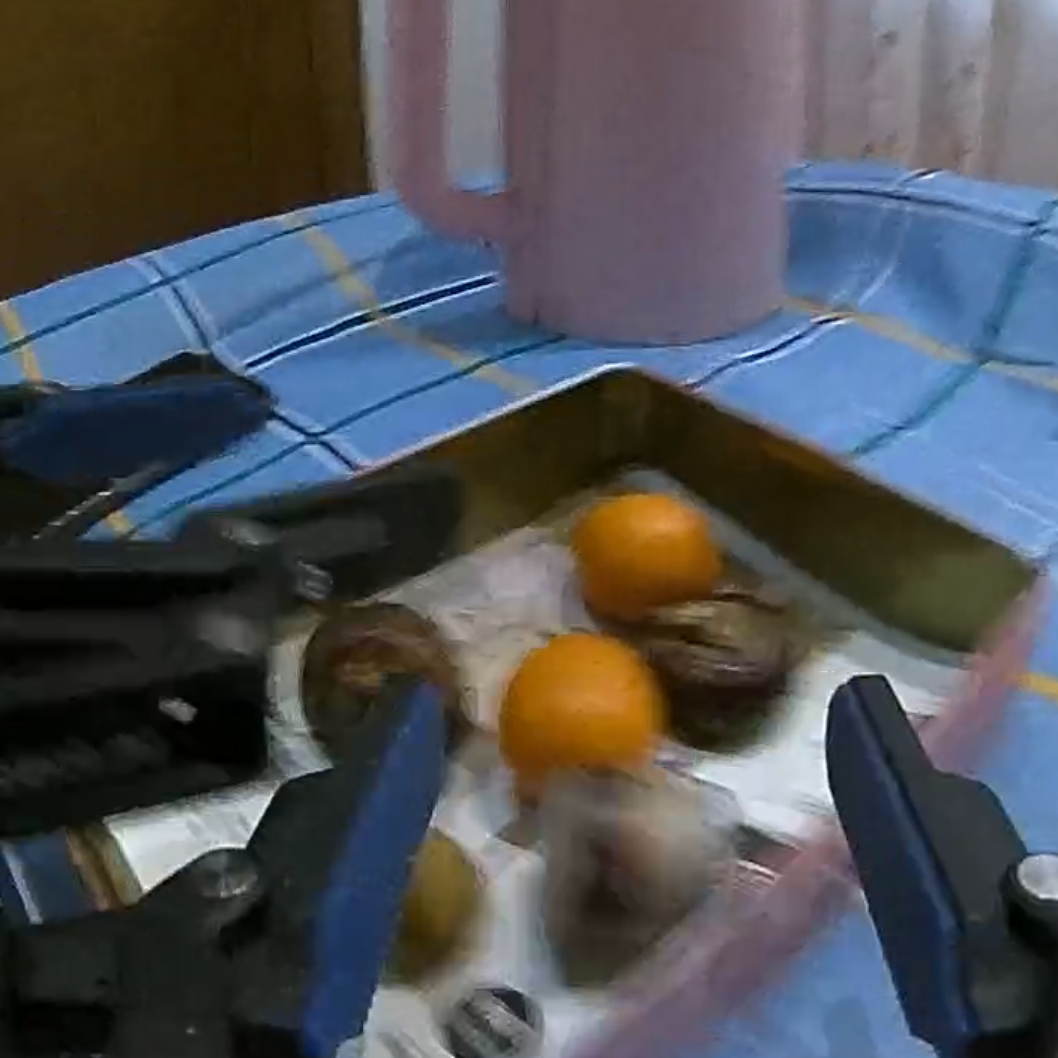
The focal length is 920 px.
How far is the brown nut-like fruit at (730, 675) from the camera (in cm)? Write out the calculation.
Physical size ≈ 3.5 cm
Endpoints: (702, 600), (754, 736)
Size in the image = √((754 - 702)² + (736 - 600)²) = 146 px
Depth = focal length · physical size / size in the image = 920 · 3.5 / 146 = 22.1 cm
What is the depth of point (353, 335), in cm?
40.5
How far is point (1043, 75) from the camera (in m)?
1.058
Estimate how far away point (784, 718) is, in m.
0.216
